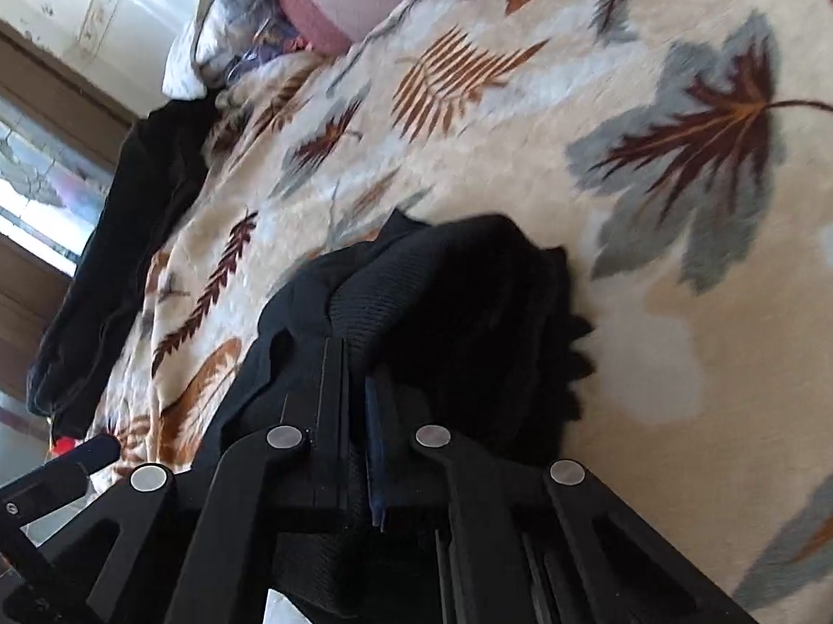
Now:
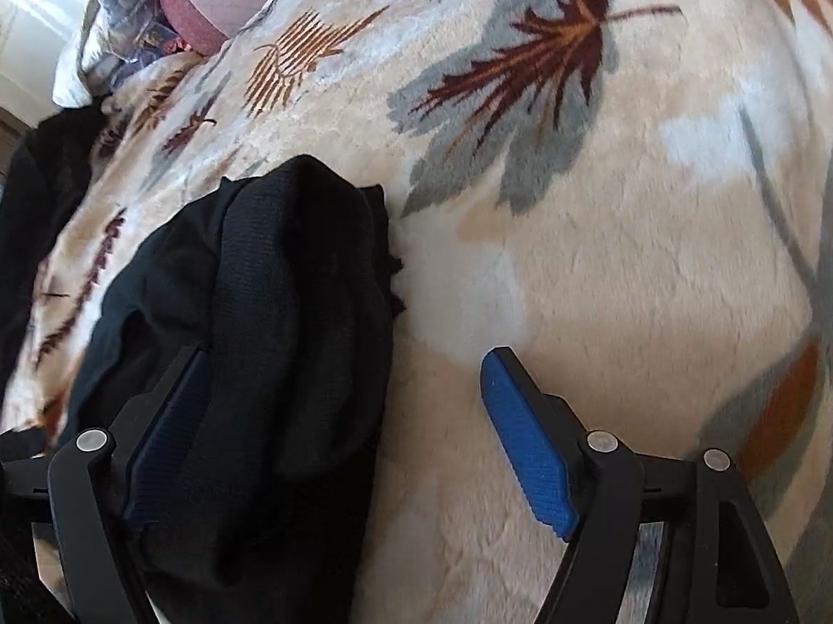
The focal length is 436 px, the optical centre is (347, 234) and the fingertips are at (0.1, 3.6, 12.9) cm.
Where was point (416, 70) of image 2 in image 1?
[592, 122]
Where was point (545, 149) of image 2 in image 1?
[723, 233]
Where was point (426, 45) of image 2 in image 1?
[599, 95]
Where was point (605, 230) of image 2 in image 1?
[769, 320]
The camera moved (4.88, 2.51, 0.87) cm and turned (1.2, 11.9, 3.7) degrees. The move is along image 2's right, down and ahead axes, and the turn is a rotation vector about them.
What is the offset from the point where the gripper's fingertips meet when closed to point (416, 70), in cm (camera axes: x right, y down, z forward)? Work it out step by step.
In image 1: (592, 122)
Lens distortion: too large to triangulate
Estimated depth: about 22.7 cm
Right of the camera: about 3.8 cm
Down from the camera: about -9.1 cm
Offset = (right, down, depth) - fingertips = (3.8, -9.1, 22.7) - (0.1, 3.6, 12.9) = (3.7, -12.7, 9.8) cm
Would closing now pinch that exact spot? no
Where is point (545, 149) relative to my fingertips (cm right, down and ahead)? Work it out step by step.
In image 1: (723, 233)
Lens distortion: significant, but it mostly cancels in the depth
Without the rotation = (723, 233) rotated by (-1.2, -11.9, -3.7) degrees = (587, 223)
Disparity in y = 223 - 149 = 74 px
Pixels from centre = 223 - 234 = -11 px
Depth = (focal length * move down - pixels from centre * move ahead) / disparity = (436 * 2.51 - (-11) * 0.87) / 74 = (1094.36 - (-9.57)) / 74 = 1103.93 / 74 = 14.9 cm
Right of the camera: about 7.4 cm
Down from the camera: about -3.2 cm
Offset = (right, down, depth) - fingertips = (7.4, -3.2, 14.9) - (0.1, 3.6, 12.9) = (7.3, -6.8, 2.0) cm
Would closing now pinch that exact spot? no
